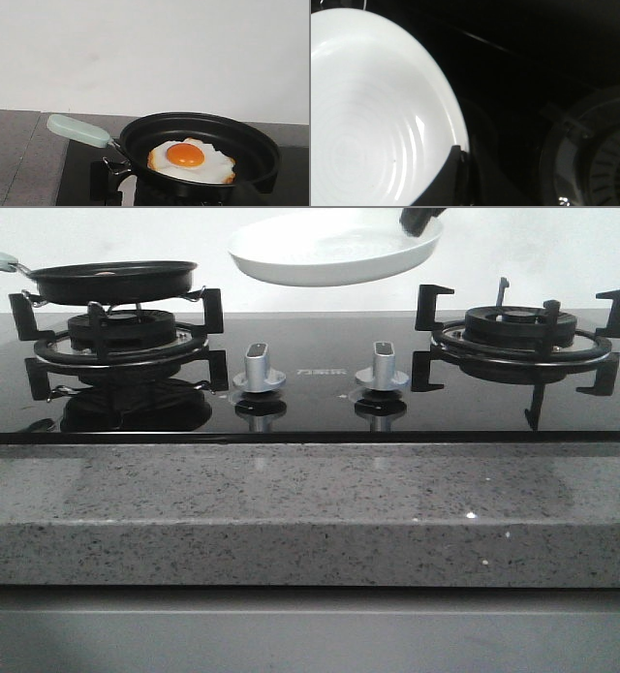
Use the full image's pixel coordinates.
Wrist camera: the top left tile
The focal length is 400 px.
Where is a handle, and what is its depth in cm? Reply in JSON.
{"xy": [78, 129], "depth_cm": 39.1}
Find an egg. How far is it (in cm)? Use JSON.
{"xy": [192, 161], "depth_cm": 41.4}
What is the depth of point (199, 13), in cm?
63.2
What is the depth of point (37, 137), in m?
0.625
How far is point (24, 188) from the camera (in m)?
0.496
